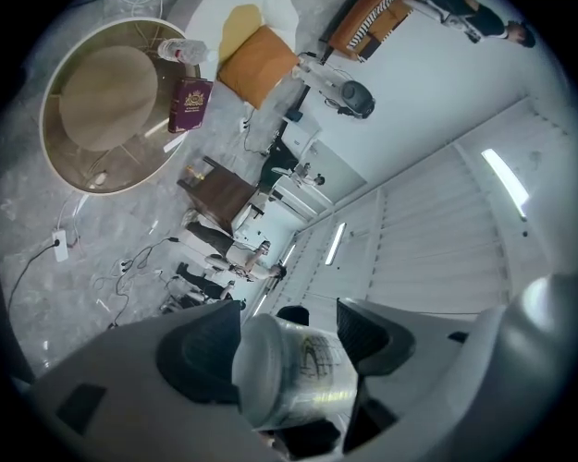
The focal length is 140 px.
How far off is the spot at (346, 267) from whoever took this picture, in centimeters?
287.0 centimeters
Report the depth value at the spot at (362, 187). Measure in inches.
142.5 inches
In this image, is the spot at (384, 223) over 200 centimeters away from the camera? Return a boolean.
True
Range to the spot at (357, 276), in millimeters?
2413 millimeters
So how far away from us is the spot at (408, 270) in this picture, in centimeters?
160.2 centimeters
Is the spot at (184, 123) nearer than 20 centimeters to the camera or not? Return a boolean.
False
